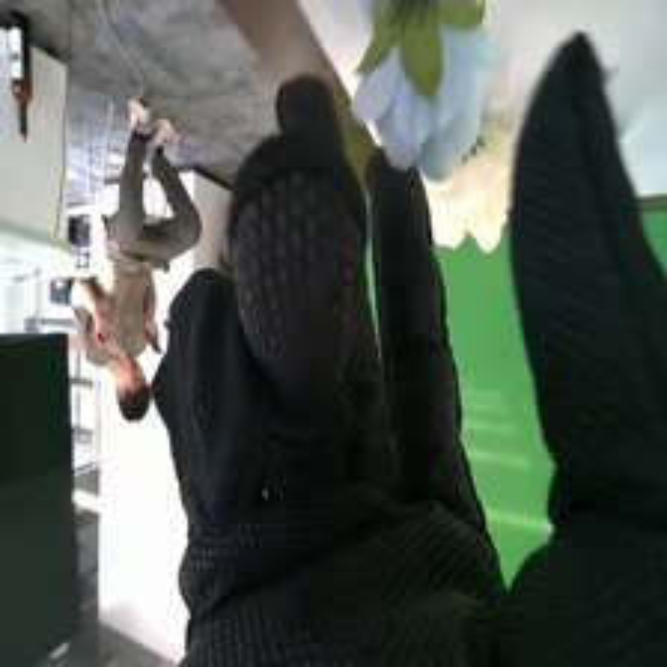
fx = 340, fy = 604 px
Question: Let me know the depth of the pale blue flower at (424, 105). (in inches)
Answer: 3.9 inches

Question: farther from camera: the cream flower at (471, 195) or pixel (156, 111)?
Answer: pixel (156, 111)

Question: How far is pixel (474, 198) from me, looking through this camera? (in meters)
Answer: 0.169 meters

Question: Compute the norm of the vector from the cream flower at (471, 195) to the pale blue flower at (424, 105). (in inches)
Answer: 3.2 inches

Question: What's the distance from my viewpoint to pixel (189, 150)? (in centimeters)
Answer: 241.6 centimeters

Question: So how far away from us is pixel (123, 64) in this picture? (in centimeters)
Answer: 172.0 centimeters

